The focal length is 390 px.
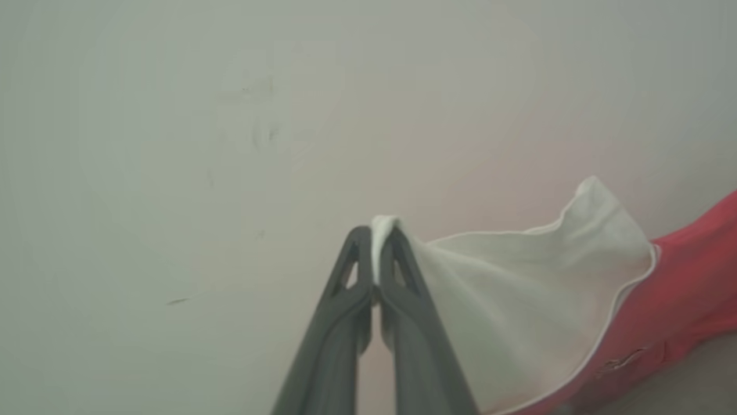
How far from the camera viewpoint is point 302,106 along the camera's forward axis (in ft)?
0.95

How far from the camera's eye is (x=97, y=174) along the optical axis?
276mm

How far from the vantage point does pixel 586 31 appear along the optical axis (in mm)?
314

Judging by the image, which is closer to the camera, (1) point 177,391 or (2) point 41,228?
(2) point 41,228

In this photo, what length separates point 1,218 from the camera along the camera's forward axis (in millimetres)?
271

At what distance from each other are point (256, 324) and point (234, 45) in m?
0.21

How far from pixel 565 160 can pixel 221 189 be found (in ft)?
0.95

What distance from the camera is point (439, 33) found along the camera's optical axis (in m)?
0.29

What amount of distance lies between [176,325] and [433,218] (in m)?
0.22

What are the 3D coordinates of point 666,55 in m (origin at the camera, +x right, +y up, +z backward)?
(0.275, 0.141, -0.332)

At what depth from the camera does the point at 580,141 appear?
0.33m

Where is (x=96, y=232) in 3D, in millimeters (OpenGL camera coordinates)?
(-196, -18, -283)

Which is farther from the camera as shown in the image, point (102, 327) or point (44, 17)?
point (102, 327)

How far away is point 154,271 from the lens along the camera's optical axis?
295 millimetres

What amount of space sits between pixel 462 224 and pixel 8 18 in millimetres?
353

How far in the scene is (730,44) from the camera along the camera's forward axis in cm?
34.2

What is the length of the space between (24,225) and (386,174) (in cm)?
26.2

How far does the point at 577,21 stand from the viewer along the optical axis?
311 mm

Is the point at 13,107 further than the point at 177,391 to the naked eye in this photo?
No

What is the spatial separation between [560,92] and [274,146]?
0.24 metres

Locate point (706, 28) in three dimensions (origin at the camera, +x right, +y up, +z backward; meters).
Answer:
(0.320, 0.170, -0.334)
